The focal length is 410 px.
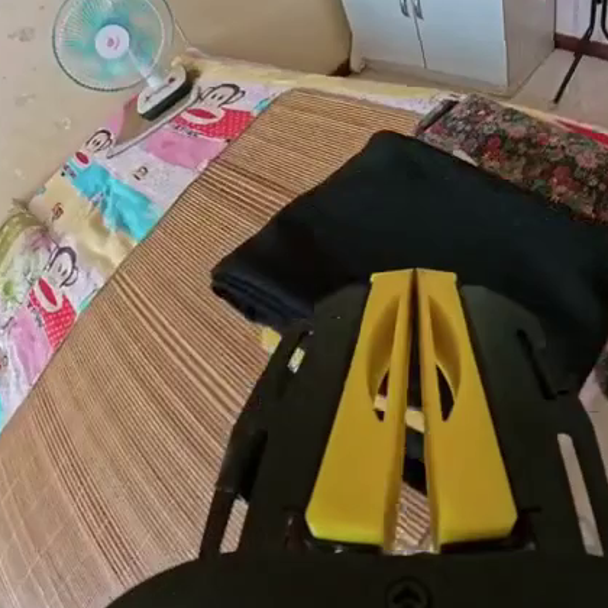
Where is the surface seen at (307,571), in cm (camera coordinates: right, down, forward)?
(-0.1, 3.8, 5.2)

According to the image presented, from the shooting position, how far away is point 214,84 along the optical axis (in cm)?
131.8

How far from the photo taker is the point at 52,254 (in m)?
1.22

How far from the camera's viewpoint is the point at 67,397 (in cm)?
89.9

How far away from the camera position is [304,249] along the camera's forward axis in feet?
1.51

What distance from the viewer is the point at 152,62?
1.29m

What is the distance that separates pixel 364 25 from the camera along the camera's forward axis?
1.97 metres

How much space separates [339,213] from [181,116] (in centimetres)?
108.8

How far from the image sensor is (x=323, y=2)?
1888mm

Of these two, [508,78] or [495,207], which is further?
[508,78]

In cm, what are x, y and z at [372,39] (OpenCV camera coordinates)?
(33.0, -151.8, 202.8)

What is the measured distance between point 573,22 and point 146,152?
7.242ft

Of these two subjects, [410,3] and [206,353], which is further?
[410,3]

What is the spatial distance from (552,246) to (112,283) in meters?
1.00

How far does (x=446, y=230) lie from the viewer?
41.6cm

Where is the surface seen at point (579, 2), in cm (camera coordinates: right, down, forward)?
(133.9, -159.0, 140.9)

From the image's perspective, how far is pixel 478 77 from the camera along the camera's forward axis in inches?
68.51

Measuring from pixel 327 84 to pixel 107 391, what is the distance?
0.95m

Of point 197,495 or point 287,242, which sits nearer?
point 287,242

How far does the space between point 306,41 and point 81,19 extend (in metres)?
1.30

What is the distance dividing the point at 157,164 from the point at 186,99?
1.088ft

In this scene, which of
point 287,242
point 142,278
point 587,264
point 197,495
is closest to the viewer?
point 587,264

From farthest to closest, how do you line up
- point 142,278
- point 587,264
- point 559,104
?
point 559,104 > point 142,278 > point 587,264
